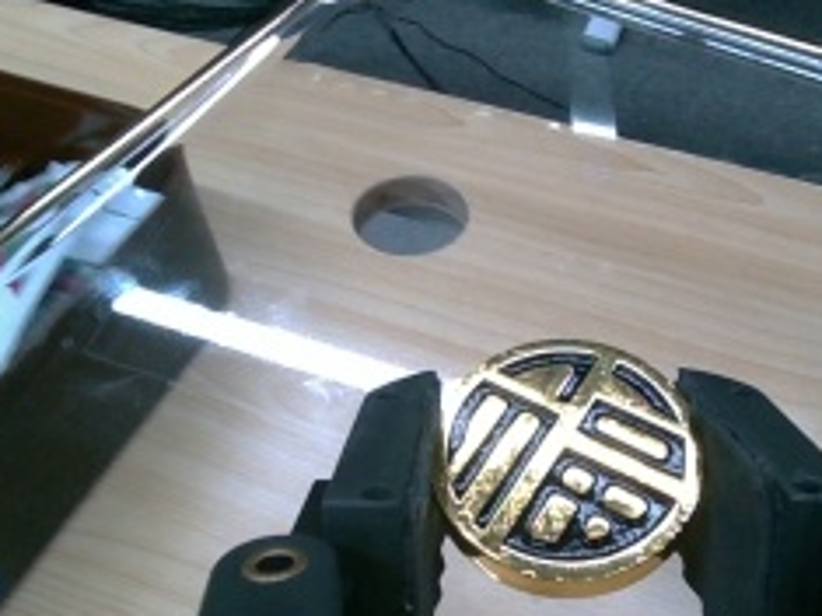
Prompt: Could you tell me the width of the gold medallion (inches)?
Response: 1.2

